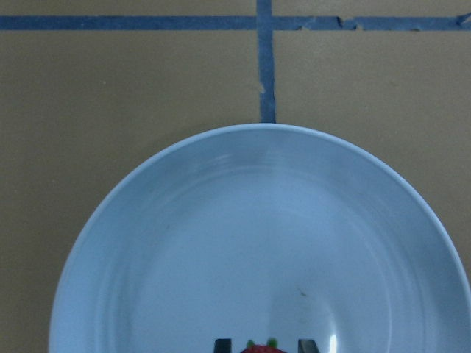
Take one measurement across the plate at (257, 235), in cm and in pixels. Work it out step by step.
Physical size ≈ 18.3 cm
Opposite edges: (77, 238), (450, 238)
Apparent size = 450 − 77 = 373 px
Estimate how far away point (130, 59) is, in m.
0.207
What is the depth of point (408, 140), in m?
0.204
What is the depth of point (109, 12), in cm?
21.2
